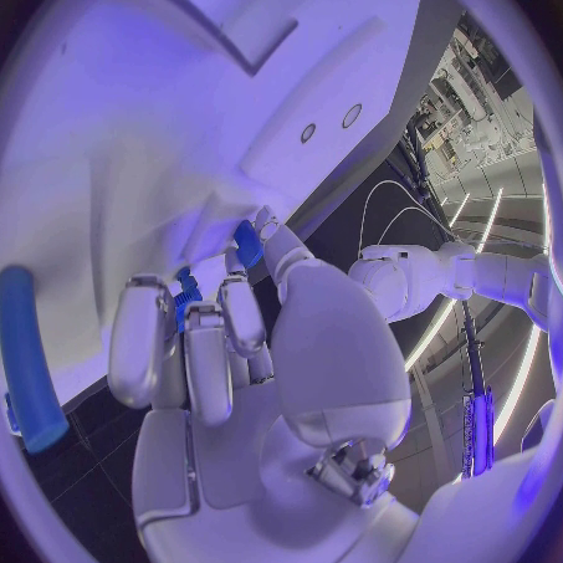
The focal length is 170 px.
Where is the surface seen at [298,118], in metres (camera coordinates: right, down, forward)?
(0.011, -0.077, 0.081)

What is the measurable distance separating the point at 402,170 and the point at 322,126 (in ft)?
2.304

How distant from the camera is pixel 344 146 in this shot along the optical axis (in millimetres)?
159

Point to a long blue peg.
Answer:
(29, 359)

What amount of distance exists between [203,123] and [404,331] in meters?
1.393

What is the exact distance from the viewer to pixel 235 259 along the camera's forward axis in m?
0.139

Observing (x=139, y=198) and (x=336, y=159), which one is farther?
(x=336, y=159)

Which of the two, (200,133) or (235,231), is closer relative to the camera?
(200,133)

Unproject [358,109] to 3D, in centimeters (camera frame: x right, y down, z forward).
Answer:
(6.7, -11.9, 10.8)

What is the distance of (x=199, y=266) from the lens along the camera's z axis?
5.92 inches

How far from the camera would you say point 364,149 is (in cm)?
22.8

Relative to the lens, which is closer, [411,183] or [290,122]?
[290,122]

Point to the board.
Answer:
(148, 122)

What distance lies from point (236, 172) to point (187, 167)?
34mm

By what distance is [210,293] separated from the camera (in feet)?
0.799

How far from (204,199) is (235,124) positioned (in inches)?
1.57

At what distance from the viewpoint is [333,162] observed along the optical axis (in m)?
0.178

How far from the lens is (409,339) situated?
1.035 meters

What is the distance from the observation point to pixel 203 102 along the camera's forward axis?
0.148 ft
